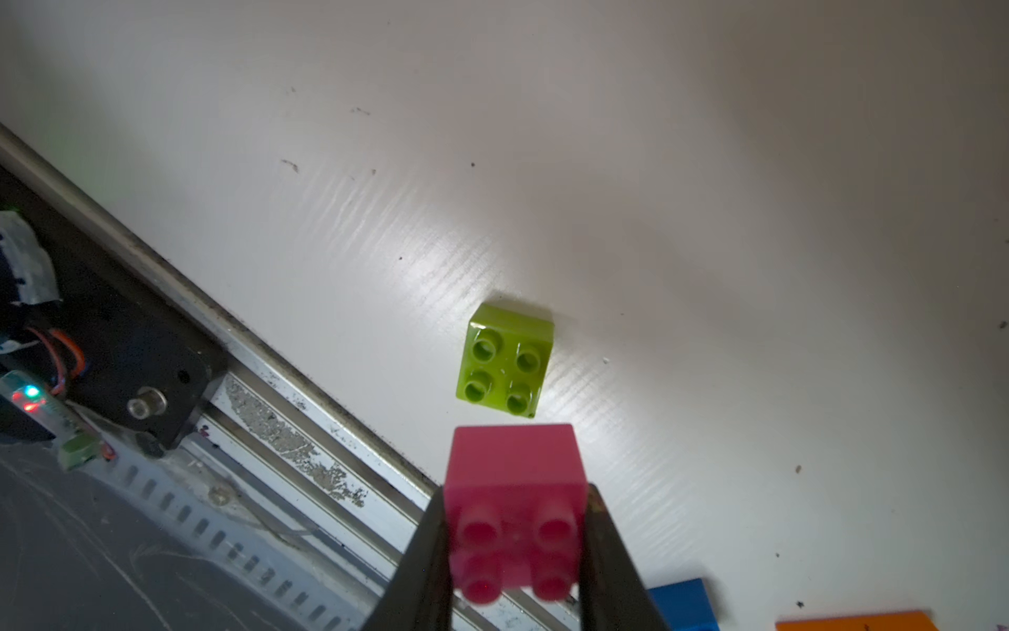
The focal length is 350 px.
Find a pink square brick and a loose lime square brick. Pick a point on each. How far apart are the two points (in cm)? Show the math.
Pink square brick: at (513, 491), depth ≈ 7.6 cm
Loose lime square brick: at (507, 360), depth ≈ 13.2 cm
Offset across the image ≈ 1.9 cm
Depth offset = 13.2 - 7.6 = 5.6 cm
Distance = sqrt(offset across the image^2 + depth offset^2) = sqrt(1.9^2 + 5.6^2) = 5.9 cm
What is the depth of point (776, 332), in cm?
14.3
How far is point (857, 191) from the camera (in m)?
0.127
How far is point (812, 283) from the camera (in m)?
0.137
